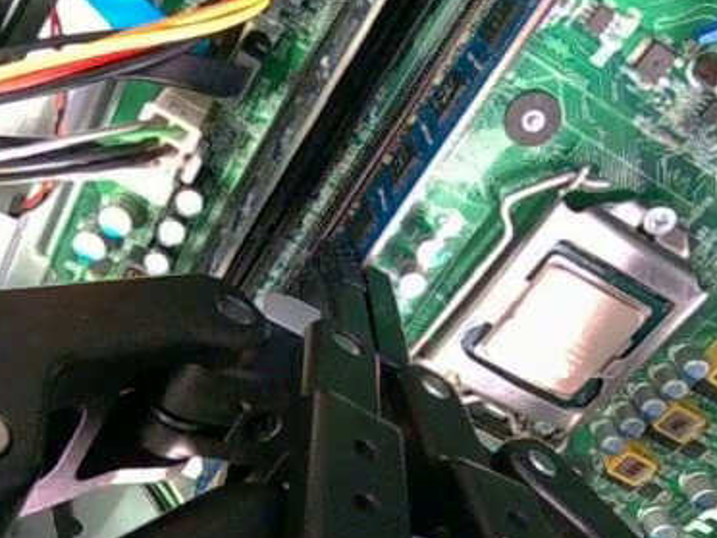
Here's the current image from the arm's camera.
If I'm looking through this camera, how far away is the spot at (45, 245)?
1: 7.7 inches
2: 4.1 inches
1: 7.7 inches
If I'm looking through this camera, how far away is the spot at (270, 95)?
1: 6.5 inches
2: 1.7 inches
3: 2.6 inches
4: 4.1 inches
1: 6.5 inches
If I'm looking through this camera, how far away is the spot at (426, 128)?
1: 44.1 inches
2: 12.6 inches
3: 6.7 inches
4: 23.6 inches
3: 6.7 inches
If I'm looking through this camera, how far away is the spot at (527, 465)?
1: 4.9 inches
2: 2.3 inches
1: 4.9 inches
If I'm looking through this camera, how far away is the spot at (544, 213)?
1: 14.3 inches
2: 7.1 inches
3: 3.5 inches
2: 7.1 inches
